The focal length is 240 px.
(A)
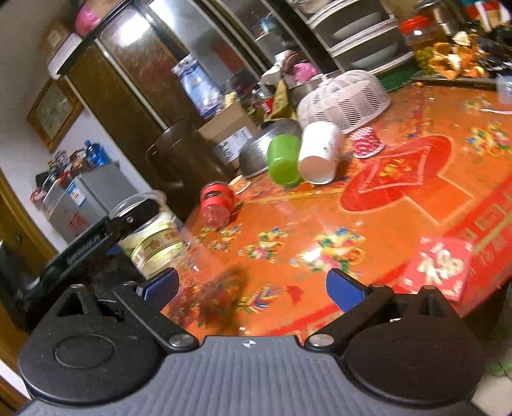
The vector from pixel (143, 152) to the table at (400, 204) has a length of 1330 mm.
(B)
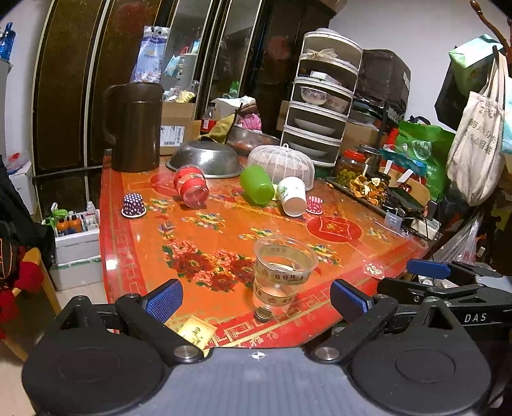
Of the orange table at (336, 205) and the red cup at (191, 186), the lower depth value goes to the red cup.
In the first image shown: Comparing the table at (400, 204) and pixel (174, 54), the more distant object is pixel (174, 54).
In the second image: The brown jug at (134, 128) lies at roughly 540 mm from the camera.
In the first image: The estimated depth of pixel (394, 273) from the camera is 150 mm.
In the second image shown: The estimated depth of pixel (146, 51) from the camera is 819 mm.
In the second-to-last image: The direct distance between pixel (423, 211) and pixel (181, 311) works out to 313 mm.
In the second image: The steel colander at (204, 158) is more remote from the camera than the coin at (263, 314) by 375 mm.
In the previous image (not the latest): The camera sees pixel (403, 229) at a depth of 173 mm.
